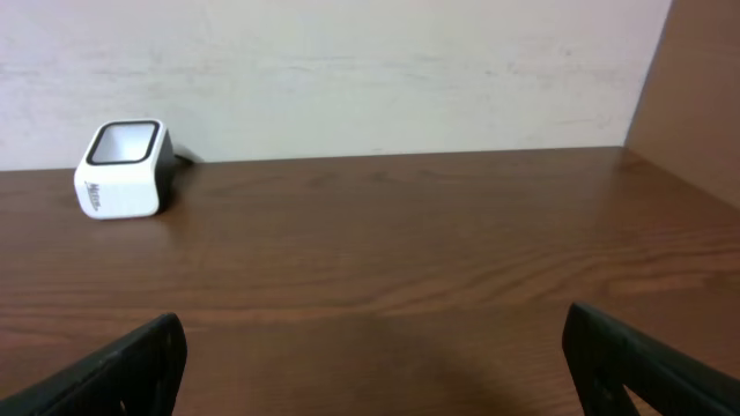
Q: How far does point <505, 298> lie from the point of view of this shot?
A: 340 millimeters, roughly.
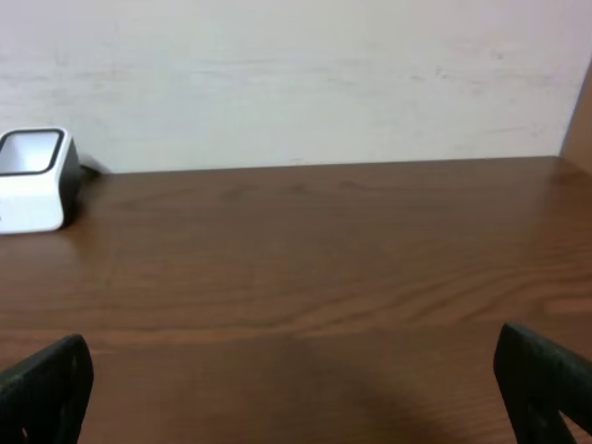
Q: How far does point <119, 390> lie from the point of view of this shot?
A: 276 millimeters, roughly.
